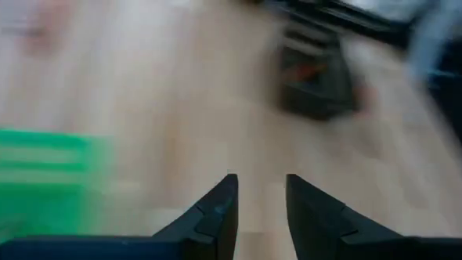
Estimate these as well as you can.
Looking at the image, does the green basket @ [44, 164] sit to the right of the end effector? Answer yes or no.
No.
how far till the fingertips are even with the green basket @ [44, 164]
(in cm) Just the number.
5.4
